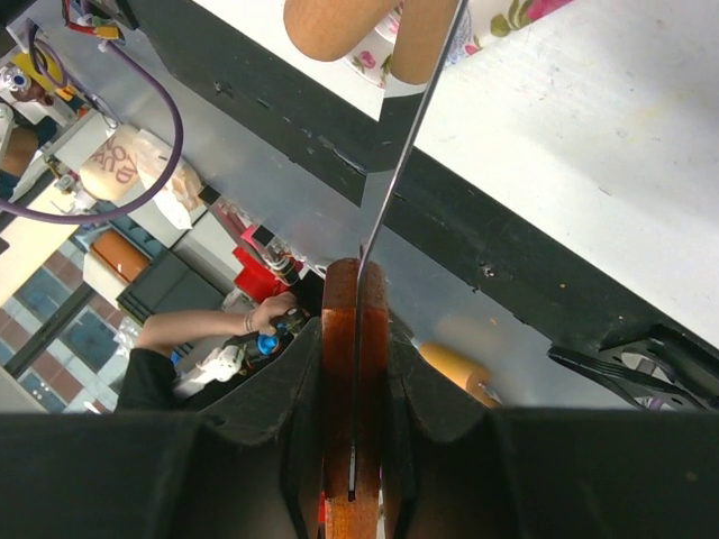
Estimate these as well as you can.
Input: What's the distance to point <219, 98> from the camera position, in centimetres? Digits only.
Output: 40.4
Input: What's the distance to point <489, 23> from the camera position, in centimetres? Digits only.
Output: 14.1
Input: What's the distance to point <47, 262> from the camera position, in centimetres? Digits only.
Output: 317.5
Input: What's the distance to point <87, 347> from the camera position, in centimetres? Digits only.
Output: 308.3
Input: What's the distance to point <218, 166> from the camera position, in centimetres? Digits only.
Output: 65.5
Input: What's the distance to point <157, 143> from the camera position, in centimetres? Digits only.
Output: 76.6
